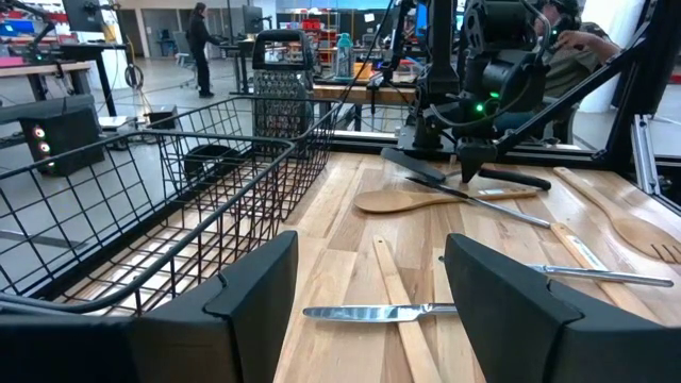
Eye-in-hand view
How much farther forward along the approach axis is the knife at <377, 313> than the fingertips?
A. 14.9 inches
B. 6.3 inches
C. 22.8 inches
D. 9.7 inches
B. 6.3 inches

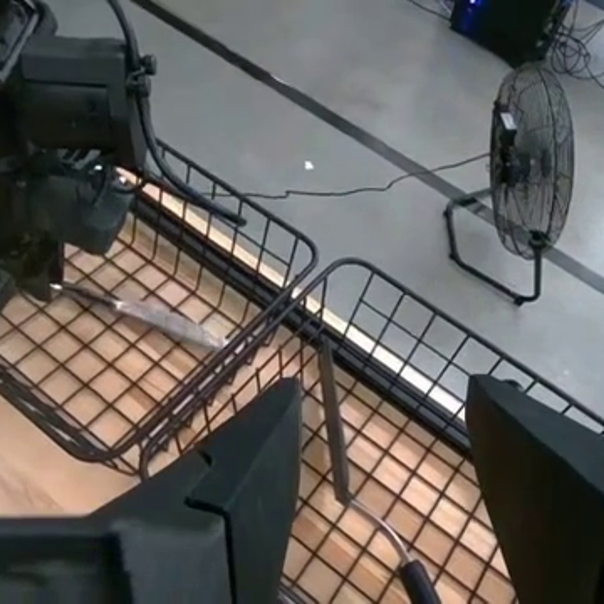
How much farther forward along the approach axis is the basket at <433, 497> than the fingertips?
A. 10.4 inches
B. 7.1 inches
A. 10.4 inches

